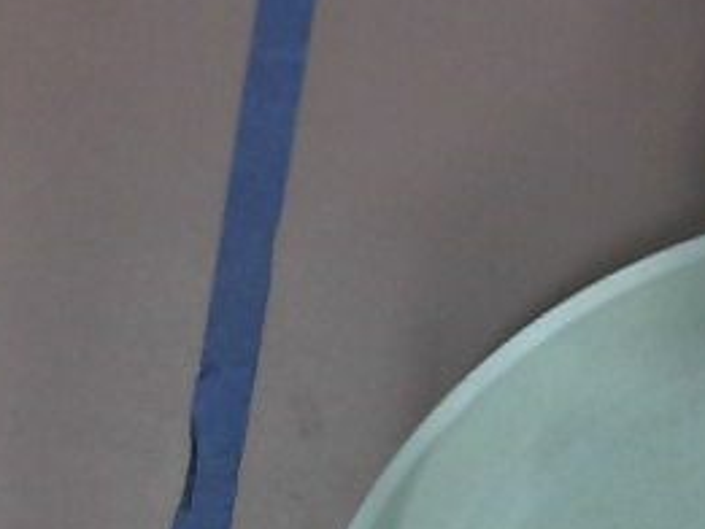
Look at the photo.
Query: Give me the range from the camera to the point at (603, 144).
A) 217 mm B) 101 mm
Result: A
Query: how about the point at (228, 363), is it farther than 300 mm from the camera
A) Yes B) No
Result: B
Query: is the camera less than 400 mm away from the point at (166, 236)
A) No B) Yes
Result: B
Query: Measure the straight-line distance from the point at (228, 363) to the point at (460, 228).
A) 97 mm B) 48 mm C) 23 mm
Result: B
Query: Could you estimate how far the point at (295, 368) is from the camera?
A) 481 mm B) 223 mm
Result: B
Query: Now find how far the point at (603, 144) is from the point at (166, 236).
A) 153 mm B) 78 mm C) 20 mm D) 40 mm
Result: B
